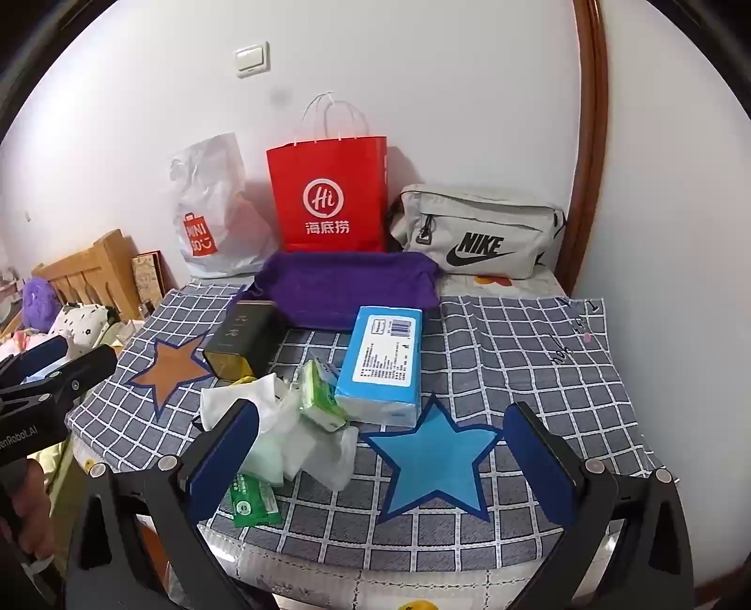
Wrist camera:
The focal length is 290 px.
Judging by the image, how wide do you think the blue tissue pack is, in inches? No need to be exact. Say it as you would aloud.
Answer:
four inches
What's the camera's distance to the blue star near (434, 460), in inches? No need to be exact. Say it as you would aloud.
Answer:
eleven inches
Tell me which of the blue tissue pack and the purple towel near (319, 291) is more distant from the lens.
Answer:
the purple towel
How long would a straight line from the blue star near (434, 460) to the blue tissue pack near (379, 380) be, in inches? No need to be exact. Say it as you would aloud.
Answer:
four inches
